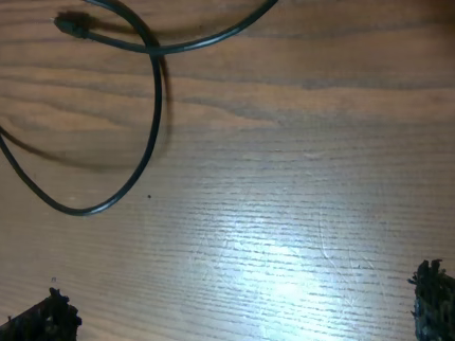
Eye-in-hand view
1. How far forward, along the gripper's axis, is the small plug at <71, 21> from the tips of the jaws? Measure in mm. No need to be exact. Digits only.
174
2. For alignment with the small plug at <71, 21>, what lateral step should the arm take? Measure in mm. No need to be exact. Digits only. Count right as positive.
-105
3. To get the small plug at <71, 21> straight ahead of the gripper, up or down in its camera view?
up
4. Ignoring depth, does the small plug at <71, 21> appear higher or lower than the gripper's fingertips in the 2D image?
higher
